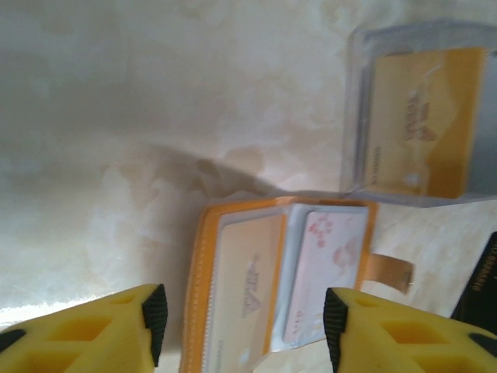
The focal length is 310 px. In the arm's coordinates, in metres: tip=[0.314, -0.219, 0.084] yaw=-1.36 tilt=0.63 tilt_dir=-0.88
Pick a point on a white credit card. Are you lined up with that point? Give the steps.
White credit card: pixel (334, 235)
Going straight down, the gripper lands at: (197, 260)
Offset right in the picture: about 0.101 m
Offset up in the picture: about -0.011 m, after correcting for the viewing angle (in raw pixels, the point is above the landing spot)
Picture right, in the arm's axes = (cos(yaw), sin(yaw)) = (cos(-1.36), sin(-1.36)) = (0.209, -0.978)
Picture up, in the arm's axes = (-sin(yaw), cos(yaw)) = (0.978, 0.209)
Move = offset right * picture right + offset up * picture up = 0.101 * (0.209, -0.978) + (-0.011) * (0.978, 0.209) = (0.010, -0.101) m
New position = tip + move = (0.314, -0.219) + (0.010, -0.101) = (0.324, -0.320) m
Distance to move = sqrt(0.010^2 + (-0.101)^2) = 0.101 m
Lined up (within 0.02 m)? 0.101 >= 0.02, so no
